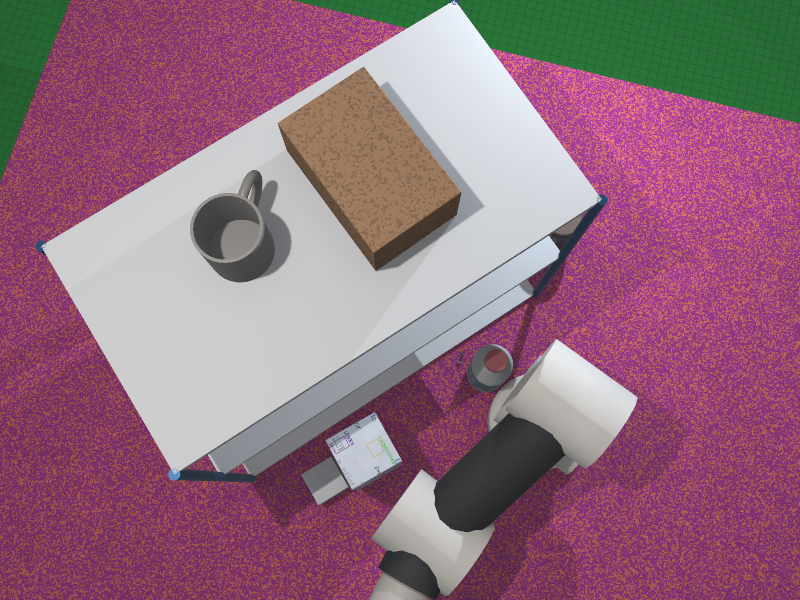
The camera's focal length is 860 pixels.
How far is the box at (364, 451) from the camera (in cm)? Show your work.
Physical size ≈ 7.1 cm
Endpoints: (339, 466), (389, 438)
Size in the image = √((389 - 339)² + (466 - 438)²) = 57 px
Distance from the camera = focal length × physical size / size in the image = 860 × 7.1 / 57 = 107.1 cm
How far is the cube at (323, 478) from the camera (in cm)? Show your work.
Physical size ≈ 4.9 cm
Endpoints: (316, 465), (334, 495)
Size in the image = √((334 - 316)² + (495 - 465)²) = 35 px
Distance from the camera = focal length × physical size / size in the image = 860 × 4.9 / 35 = 120.4 cm
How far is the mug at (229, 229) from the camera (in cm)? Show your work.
Physical size ≈ 8.9 cm
Endpoints: (223, 193), (240, 281)
Size in the image = √((240 - 223)² + (281 - 193)²) = 90 px
Distance from the camera = focal length × physical size / size in the image = 860 × 8.9 / 90 = 85.0 cm
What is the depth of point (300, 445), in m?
1.249
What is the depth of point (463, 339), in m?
1.283
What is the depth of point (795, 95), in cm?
202.7
